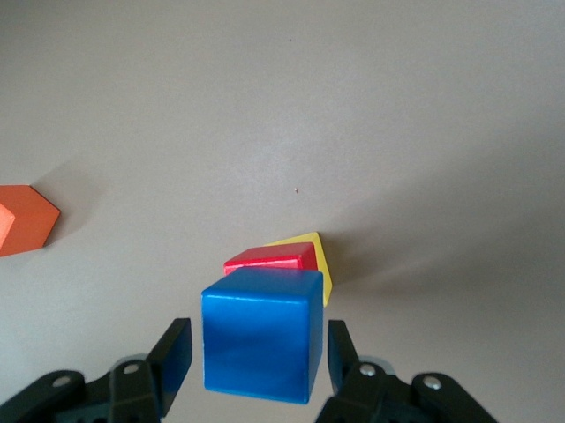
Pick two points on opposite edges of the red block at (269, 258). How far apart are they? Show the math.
Real span ≈ 5.3 cm
Edges: (229, 260), (315, 256)
Span in pixels = √((315 - 229)² + (260 - 256)²) = 86 px
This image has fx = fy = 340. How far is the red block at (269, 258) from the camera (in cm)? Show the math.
Distance = focal length · real span / span in pixels = 340 · 5.3 / 86 = 21.0 cm
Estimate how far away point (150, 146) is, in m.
0.32
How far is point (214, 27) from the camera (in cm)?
29.1
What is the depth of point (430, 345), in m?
0.28
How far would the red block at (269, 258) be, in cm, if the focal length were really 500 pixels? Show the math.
Distance = focal length · real span / span in pixels = 500 · 5.3 / 86 = 30.8 cm
